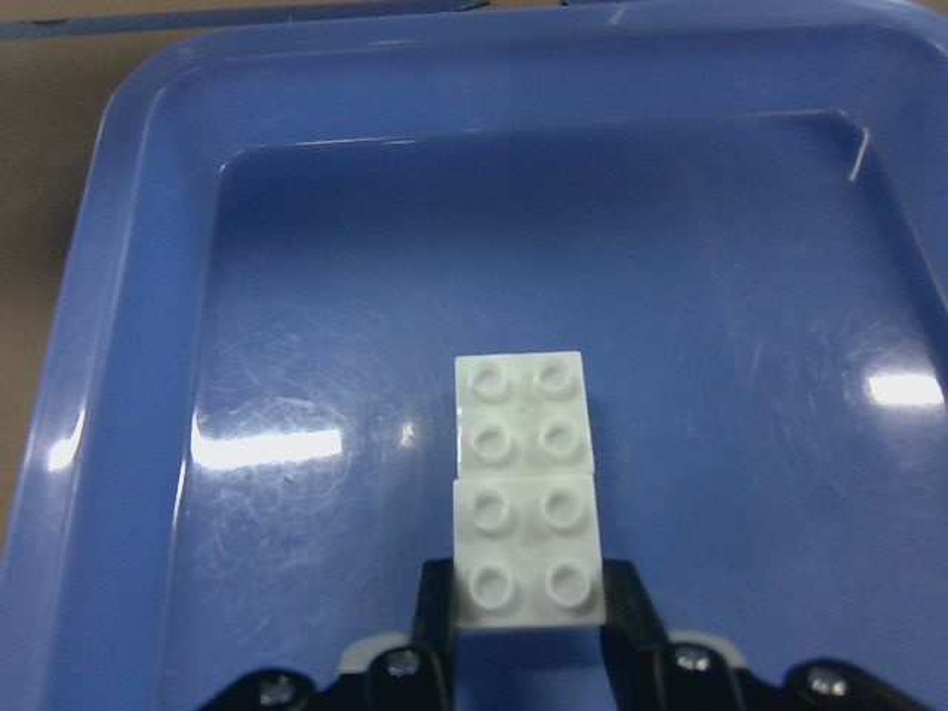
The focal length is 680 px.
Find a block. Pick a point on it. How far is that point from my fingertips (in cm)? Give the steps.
Where the fingertips would meet: pixel (529, 608), depth ~ 16.0 cm
Block: pixel (522, 403), depth ~ 16.6 cm
Ahead = object depth - fingertip depth = 16.6 - 16.0 = 0.6 cm
Right of the fingertips ~ -0.1 cm
Down from the fingertips ~ -4.7 cm
Total distance = sqrt(ahead**2 + right**2 + down**2) = sqrt(0.6**2 + (-0.1)**2 + (-4.7)**2) = 4.7 cm
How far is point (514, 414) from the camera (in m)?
0.165
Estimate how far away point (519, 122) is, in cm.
23.2
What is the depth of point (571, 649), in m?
0.160
